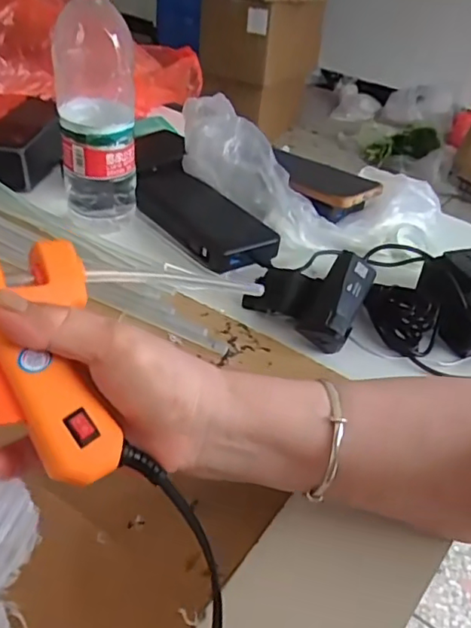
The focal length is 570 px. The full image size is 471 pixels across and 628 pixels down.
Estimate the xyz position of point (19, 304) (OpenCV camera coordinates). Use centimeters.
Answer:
(-8.9, -0.4, 23.3)

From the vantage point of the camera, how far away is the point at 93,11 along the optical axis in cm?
43.1

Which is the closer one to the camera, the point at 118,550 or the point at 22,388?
the point at 22,388

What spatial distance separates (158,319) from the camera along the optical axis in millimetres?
428

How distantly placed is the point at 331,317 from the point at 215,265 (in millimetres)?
128

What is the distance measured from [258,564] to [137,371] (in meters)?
0.15

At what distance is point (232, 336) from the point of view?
42.7 centimetres

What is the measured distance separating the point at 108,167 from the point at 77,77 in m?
0.07

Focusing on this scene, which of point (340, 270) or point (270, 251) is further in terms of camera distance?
point (270, 251)

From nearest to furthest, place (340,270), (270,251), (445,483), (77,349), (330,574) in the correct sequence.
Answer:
(77,349) < (445,483) < (330,574) < (340,270) < (270,251)

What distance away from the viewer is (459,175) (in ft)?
8.21

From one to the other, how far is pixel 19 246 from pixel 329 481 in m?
0.34

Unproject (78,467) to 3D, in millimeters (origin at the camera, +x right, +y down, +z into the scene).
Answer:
(-68, 66, 244)

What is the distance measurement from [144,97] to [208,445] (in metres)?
0.62

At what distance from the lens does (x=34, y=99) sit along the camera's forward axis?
673 millimetres

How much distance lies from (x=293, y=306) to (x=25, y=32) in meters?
0.48

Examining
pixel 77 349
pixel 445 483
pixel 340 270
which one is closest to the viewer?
pixel 77 349

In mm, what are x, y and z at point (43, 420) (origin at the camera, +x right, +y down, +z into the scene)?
(-82, 45, 241)

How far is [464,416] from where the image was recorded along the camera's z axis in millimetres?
292

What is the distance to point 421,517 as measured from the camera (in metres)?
0.30

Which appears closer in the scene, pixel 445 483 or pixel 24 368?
pixel 24 368

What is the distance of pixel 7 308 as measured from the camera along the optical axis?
22.9cm

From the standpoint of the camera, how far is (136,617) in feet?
0.86
